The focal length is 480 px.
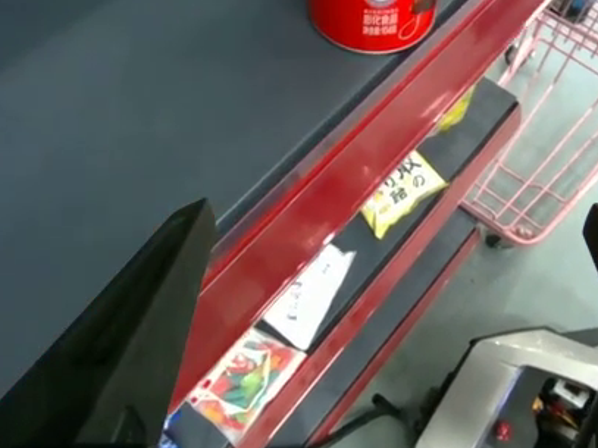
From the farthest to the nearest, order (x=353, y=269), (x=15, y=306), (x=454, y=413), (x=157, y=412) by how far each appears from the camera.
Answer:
(x=454, y=413), (x=353, y=269), (x=15, y=306), (x=157, y=412)

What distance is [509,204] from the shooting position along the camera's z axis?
3.649 ft

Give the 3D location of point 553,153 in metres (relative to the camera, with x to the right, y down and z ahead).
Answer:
(0.656, -0.184, 1.171)

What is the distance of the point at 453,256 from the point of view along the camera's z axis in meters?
1.073

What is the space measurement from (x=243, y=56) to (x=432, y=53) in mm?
92

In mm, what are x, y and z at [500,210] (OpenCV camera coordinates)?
(502, -33, 1147)

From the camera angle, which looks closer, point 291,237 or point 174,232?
point 174,232

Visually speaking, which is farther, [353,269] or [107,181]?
[353,269]

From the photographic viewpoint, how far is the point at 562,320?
1.099 metres

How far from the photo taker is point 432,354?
1.064 metres

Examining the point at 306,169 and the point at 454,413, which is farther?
the point at 454,413

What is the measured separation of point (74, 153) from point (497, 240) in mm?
1122

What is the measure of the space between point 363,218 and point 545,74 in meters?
1.007

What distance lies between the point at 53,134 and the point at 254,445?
0.461m

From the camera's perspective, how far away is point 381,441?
0.991 meters

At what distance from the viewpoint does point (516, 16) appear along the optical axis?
0.890 feet

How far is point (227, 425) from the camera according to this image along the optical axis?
0.551m

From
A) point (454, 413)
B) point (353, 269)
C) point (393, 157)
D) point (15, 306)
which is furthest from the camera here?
point (454, 413)

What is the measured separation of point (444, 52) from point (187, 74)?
126 millimetres

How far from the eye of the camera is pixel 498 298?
1116mm

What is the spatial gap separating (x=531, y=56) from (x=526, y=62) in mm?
20

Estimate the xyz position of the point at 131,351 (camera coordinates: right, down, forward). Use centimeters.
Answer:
(-2.8, 2.2, 8.6)

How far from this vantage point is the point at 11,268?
202 mm
